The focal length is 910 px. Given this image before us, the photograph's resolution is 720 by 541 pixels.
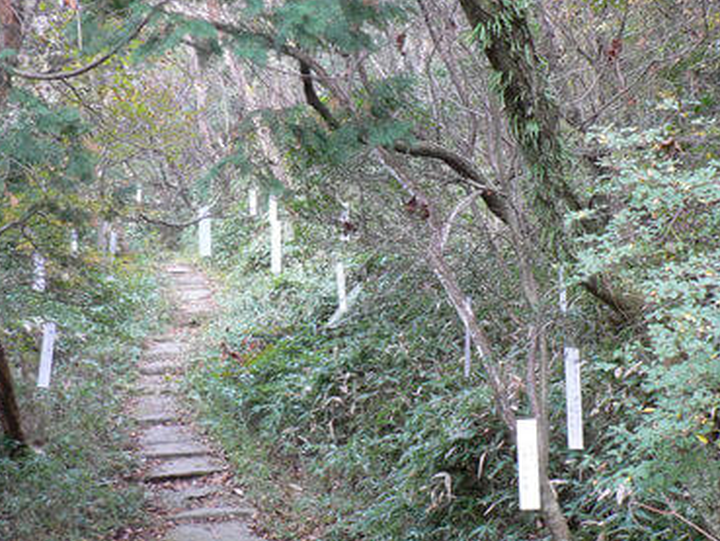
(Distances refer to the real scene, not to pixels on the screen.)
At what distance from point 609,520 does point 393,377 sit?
11.9 feet

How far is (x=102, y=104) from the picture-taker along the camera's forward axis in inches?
253

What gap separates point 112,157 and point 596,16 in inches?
160

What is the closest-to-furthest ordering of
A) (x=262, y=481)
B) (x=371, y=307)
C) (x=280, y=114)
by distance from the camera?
(x=280, y=114), (x=262, y=481), (x=371, y=307)

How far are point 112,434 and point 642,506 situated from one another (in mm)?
5509

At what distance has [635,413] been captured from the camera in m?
4.71

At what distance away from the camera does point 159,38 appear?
13.7 feet

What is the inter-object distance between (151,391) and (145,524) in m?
3.28

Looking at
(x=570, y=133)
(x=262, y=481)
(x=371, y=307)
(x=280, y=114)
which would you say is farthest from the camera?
(x=371, y=307)

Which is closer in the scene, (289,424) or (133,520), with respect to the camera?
(133,520)

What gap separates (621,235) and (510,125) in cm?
136

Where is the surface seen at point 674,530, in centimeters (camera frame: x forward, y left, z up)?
(438, -153, -127)

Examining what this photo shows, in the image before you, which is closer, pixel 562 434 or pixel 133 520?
pixel 562 434

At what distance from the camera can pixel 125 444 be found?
329 inches

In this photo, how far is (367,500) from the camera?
6.92 m

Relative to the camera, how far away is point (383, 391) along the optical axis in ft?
26.3

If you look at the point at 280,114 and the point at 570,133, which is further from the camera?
the point at 570,133

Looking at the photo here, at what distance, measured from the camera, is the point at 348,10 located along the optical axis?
4693 millimetres

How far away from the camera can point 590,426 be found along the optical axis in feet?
18.1

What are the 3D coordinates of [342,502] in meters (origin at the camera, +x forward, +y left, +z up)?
(7.03, 0.14, -1.81)

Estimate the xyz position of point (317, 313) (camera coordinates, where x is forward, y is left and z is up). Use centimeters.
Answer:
(1033, 49, -49)

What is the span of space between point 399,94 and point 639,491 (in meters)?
2.62

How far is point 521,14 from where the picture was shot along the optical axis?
502cm
